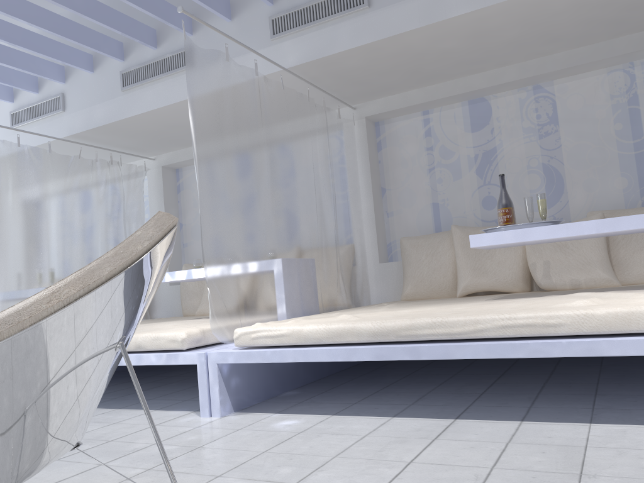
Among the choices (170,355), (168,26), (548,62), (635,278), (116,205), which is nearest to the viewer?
(170,355)

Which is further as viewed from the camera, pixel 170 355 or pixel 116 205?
pixel 116 205

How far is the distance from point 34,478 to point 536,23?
3.39 m

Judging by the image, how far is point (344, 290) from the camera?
3.92 meters

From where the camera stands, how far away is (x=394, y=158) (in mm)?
4563

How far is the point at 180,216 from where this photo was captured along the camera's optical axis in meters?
5.63

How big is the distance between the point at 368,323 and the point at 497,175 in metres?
2.36

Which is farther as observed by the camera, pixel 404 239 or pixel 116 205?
pixel 116 205

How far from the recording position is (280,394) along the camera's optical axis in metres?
3.00

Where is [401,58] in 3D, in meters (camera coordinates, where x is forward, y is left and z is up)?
(3.67, -0.52, 1.20)

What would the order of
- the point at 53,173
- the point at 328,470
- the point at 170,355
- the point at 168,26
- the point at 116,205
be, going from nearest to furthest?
the point at 328,470
the point at 170,355
the point at 168,26
the point at 53,173
the point at 116,205

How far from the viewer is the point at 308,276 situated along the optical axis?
3529 millimetres

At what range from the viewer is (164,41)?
13.7 feet

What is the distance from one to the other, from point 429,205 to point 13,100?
3818 mm

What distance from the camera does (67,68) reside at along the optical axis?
15.4 feet

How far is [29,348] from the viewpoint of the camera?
971mm

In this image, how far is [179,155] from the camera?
5.40m

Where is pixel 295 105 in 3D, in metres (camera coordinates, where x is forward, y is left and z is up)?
(3.65, 0.17, 0.89)

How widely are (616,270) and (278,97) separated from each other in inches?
93.0

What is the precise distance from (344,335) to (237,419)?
2.12 ft

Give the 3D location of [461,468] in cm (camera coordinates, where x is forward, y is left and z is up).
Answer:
(160, -40, -65)

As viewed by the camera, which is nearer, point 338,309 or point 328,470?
point 328,470

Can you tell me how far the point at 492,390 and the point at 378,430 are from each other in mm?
786
